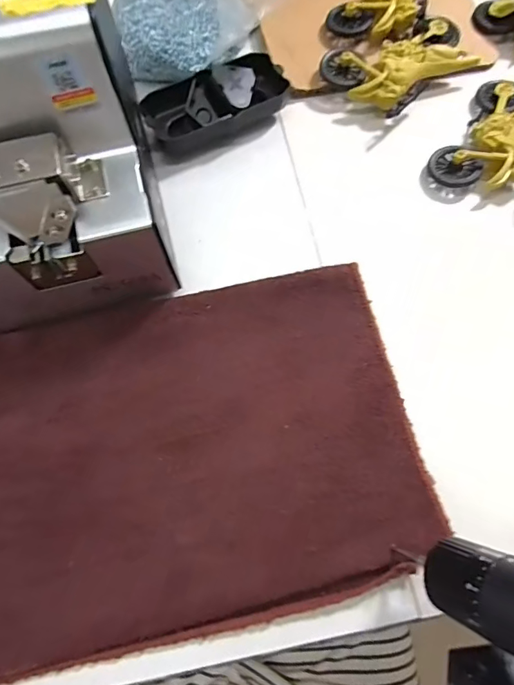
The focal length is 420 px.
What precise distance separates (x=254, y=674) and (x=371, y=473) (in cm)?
22.2

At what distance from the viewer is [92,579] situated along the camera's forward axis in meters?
0.229

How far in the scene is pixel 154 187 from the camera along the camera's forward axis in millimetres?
317

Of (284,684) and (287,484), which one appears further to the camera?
(284,684)

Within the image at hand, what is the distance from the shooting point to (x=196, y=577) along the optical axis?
8.99 inches

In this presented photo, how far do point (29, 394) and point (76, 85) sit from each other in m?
0.178

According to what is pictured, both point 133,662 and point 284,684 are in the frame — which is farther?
point 284,684

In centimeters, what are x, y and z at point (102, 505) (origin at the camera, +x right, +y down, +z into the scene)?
(-8.9, 9.4, 24.3)

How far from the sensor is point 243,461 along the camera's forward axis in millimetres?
250

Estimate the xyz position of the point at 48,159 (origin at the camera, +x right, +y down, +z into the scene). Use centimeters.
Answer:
(-10.1, -8.8, 20.5)

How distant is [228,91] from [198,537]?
31.2cm

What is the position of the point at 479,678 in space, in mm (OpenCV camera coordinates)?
(98, 148, 187)

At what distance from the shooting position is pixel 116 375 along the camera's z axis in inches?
10.54

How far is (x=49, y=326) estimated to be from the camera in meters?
0.279

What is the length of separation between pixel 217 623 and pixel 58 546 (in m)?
0.098

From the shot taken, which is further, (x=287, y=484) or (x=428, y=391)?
(x=428, y=391)

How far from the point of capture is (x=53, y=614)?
0.737 ft

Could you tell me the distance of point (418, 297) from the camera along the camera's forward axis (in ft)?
1.111

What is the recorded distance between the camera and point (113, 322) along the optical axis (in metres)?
0.280

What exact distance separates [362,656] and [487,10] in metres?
0.547

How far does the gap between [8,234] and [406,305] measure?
27.7 centimetres
